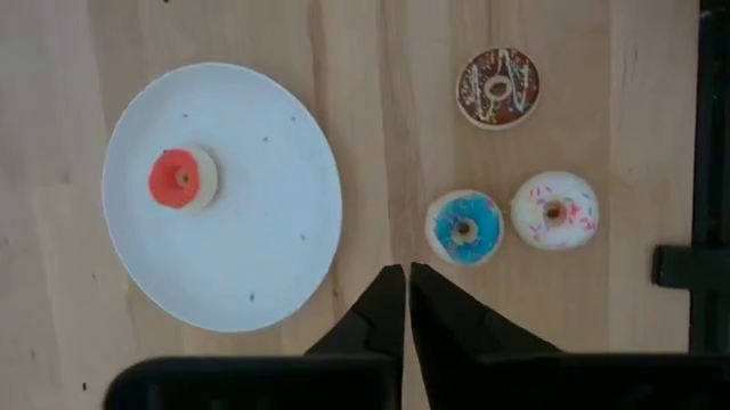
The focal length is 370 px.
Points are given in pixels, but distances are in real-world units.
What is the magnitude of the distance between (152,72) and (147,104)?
0.033 metres

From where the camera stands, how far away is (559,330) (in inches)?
9.86

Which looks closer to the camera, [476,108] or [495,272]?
[476,108]

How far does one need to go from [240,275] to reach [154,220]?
82 mm

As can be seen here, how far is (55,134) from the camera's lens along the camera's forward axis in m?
0.315

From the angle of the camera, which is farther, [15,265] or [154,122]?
[15,265]

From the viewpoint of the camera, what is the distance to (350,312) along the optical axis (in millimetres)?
74

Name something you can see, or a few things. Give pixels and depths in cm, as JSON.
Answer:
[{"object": "tiny red donut", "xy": [183, 179], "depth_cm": 27.0}, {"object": "tiny brown donut", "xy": [499, 89], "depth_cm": 22.1}, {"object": "white plate", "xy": [262, 125], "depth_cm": 26.6}]

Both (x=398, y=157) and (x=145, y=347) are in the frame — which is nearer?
(x=398, y=157)

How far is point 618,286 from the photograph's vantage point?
0.239 m

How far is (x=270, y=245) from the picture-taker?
0.270 meters

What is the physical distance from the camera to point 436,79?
245 mm

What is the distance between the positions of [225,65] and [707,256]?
335mm

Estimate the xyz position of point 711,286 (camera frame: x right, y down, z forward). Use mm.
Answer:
(211, 48, 225)

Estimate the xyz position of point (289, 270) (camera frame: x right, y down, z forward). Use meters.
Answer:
(-0.057, 0.045, 0.268)

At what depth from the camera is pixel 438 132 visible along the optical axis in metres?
0.250

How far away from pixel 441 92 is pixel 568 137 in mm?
86

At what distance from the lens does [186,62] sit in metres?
0.280
